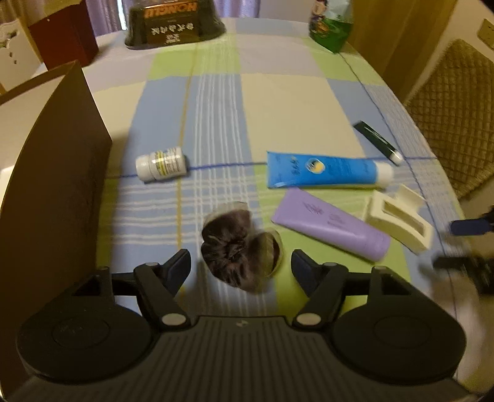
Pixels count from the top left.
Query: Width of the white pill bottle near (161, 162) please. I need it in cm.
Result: 3 centimetres
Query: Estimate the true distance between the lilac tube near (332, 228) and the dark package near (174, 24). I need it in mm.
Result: 430 millimetres
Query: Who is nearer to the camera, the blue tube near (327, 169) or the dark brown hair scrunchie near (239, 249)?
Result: The dark brown hair scrunchie
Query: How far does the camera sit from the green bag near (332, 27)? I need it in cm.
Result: 34 centimetres
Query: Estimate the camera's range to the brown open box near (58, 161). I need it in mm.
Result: 128 millimetres
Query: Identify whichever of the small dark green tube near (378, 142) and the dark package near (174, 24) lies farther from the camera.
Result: The dark package
